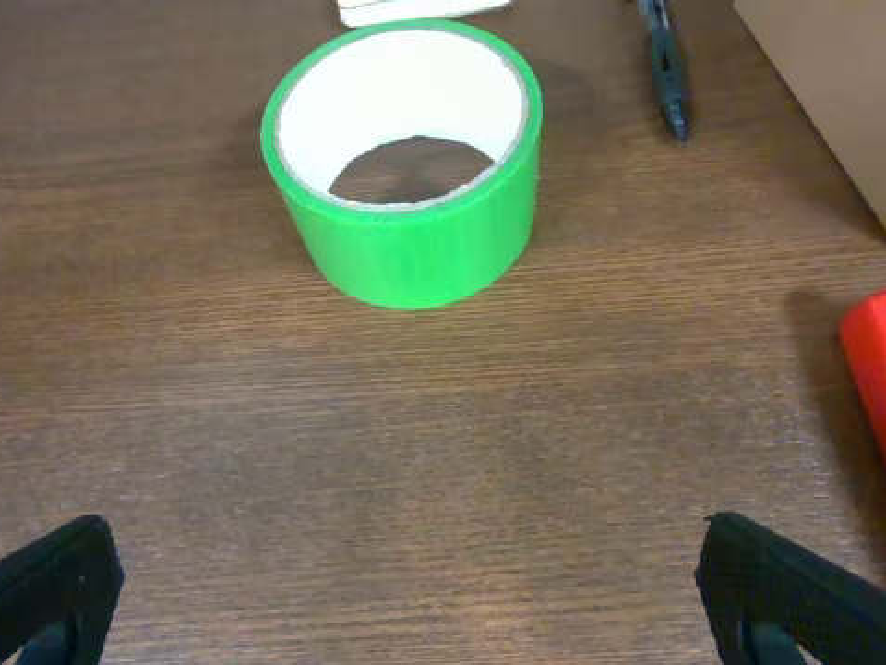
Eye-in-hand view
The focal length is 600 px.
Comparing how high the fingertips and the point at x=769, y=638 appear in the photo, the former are higher.
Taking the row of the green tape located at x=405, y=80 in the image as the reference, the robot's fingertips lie below it.
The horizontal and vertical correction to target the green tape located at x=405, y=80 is 0 inches left and 2 inches up.
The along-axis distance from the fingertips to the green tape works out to 7 inches.
